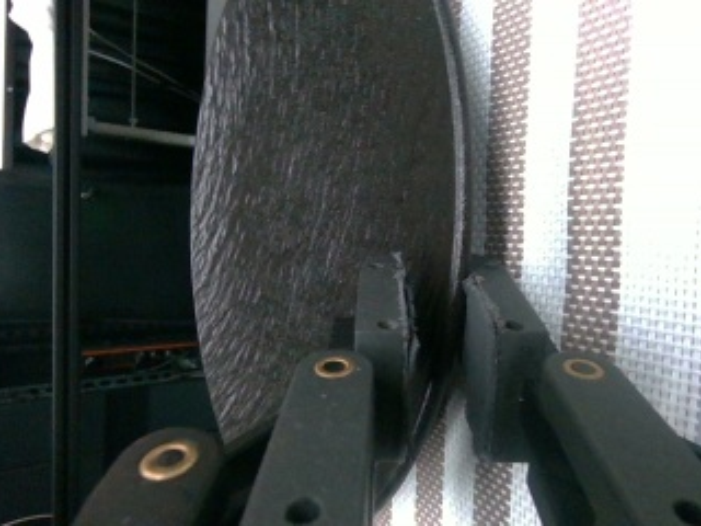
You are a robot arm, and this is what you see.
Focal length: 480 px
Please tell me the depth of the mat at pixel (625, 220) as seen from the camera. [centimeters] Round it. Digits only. 8
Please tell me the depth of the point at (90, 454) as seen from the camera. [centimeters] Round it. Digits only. 96
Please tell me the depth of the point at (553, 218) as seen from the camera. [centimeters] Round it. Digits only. 10
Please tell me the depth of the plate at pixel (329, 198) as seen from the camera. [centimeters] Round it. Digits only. 16
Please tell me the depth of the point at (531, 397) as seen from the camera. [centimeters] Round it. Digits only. 7
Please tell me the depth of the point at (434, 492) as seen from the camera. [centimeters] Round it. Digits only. 13
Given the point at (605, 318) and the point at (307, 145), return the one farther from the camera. point at (307, 145)
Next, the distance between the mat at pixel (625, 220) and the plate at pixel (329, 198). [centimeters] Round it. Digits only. 10
